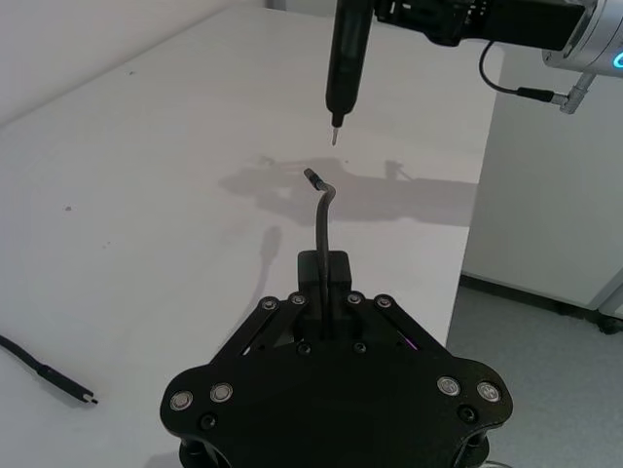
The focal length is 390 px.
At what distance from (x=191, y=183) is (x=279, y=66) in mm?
275

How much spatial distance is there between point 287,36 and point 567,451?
113.3 cm

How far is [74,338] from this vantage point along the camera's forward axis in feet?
0.822

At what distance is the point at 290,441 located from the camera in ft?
0.286

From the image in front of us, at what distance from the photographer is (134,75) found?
1.690 feet

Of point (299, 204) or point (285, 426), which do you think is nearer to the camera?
point (285, 426)

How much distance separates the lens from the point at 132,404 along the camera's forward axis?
0.731 feet

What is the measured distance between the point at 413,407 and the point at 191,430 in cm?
5.4

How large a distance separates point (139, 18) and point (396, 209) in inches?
19.39

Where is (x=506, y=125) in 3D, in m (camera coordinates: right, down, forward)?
(0.449, -0.261, 0.879)

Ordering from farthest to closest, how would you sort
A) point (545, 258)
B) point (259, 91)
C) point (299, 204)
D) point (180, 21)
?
point (545, 258) > point (180, 21) > point (259, 91) > point (299, 204)

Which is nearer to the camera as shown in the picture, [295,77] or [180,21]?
[295,77]

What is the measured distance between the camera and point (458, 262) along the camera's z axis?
0.302 metres

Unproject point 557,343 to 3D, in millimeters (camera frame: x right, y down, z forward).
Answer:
(735, 315, 1140)

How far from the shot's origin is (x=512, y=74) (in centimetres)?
80.5

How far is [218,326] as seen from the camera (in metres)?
0.259

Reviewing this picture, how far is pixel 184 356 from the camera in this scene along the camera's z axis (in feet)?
0.799

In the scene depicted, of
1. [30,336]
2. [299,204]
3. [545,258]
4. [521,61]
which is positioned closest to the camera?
[30,336]

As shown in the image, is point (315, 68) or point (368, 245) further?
point (315, 68)

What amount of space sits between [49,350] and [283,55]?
1.618 ft

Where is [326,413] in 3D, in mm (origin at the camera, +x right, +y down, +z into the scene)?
(4, 43, 93)

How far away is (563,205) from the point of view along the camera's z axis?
95.7cm

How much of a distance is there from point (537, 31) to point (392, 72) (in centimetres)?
31.2
